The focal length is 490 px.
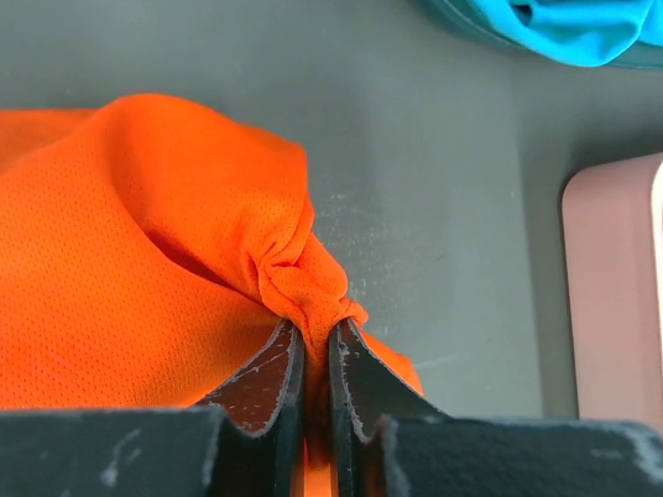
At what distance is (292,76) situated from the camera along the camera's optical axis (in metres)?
0.274

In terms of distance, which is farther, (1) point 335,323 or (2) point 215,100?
(2) point 215,100

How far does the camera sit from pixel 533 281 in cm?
31.8

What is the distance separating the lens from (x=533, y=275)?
318 millimetres

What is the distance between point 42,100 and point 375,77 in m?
0.180

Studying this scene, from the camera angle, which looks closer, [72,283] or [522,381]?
[72,283]

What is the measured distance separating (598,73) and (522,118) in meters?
0.063

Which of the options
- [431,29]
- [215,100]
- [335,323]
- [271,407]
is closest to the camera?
[271,407]

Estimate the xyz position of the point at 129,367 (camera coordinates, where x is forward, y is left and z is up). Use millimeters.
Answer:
(149, 62, -37)

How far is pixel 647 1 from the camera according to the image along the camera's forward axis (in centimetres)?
20.5

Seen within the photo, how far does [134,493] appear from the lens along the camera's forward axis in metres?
0.030

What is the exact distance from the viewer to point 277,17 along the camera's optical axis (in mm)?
269

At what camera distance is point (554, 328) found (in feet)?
1.065

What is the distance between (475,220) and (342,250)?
0.088 m

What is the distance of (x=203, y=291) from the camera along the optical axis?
0.519ft

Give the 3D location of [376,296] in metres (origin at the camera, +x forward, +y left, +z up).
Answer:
(0.295, -0.027, -0.029)

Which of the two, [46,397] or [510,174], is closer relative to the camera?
[46,397]

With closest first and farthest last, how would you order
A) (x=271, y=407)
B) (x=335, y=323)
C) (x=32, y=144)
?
(x=271, y=407), (x=335, y=323), (x=32, y=144)

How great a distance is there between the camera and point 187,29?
26.0 cm

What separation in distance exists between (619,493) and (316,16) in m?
0.286

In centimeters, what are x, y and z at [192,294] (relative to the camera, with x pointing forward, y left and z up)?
(15.7, 4.5, -1.5)

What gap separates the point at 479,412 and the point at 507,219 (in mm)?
128

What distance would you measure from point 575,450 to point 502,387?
0.314 meters
